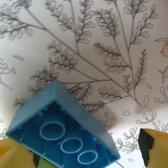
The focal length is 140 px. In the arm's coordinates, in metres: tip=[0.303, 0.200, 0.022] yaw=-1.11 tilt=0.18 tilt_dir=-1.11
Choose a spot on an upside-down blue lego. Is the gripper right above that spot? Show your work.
Upside-down blue lego: at (63, 129)
Where the gripper would land: (90, 135)
Gap right in the picture ≈ -0.017 m
Gap up in the picture ≈ 0.022 m
Picture right, in the arm's axes = (cos(yaw), sin(yaw)) = (cos(-1.11), sin(-1.11)) = (0.445, -0.896)
Picture up, in the arm's axes = (-sin(yaw), cos(yaw)) = (0.896, 0.445)
Move = gap right · picture right + gap up · picture up = -0.017 · (0.445, -0.896) + 0.022 · (0.896, 0.445) = (0.012, 0.025) m
Goal = tip + move = (0.303, 0.200) + (0.012, 0.025) = (0.315, 0.225) m
Length of the move = √(0.012² + 0.025²) = 0.028 m
Lined up (within 0.02 m)? 0.028 ≥ 0.02, so no
